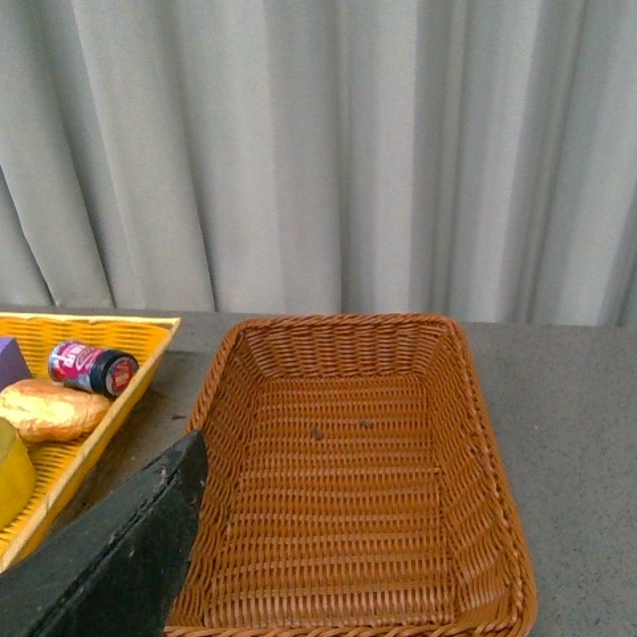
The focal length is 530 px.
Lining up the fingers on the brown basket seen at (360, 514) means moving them 0.7 inches left and 10.2 inches down.
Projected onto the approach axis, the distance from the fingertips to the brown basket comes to 8.0 inches.
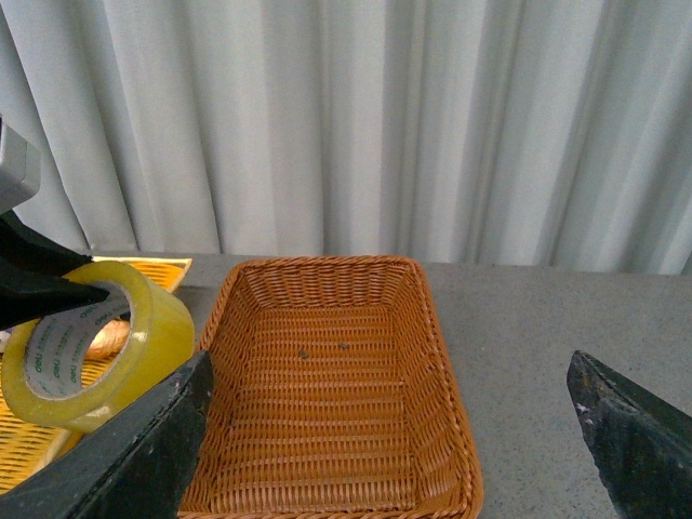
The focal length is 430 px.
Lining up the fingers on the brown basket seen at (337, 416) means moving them 0.7 inches left and 10.2 inches down.
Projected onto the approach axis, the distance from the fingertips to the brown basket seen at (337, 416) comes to 8.0 inches.
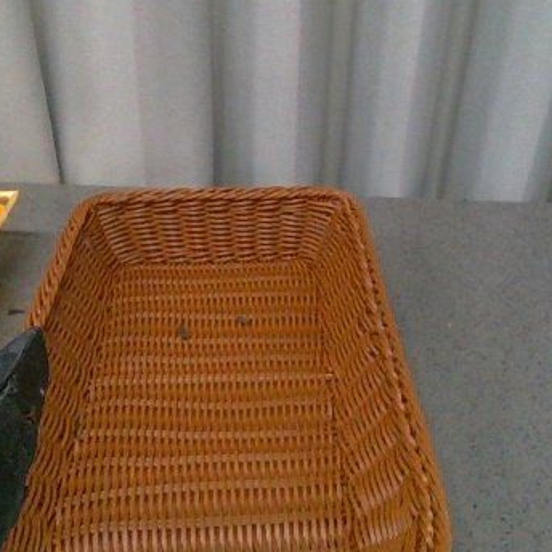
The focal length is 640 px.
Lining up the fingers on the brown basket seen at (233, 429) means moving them 0.7 inches left and 10.2 inches down.
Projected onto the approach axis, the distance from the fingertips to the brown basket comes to 7.9 inches.
